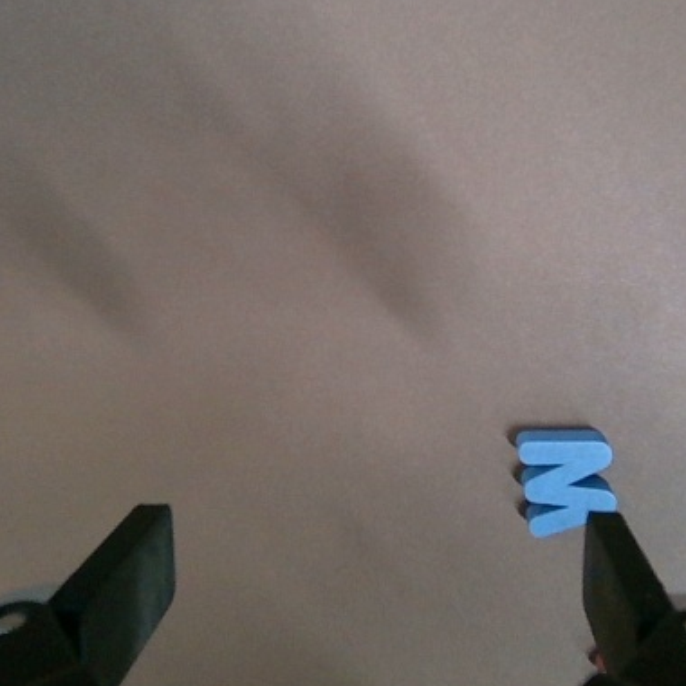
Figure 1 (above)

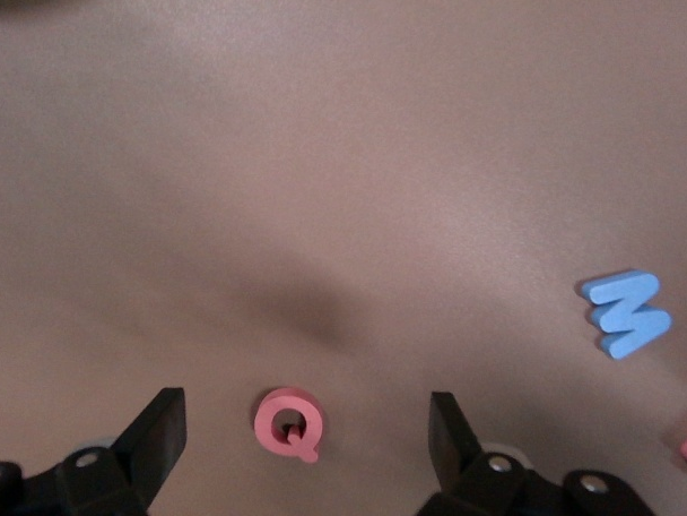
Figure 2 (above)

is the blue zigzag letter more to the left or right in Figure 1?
right
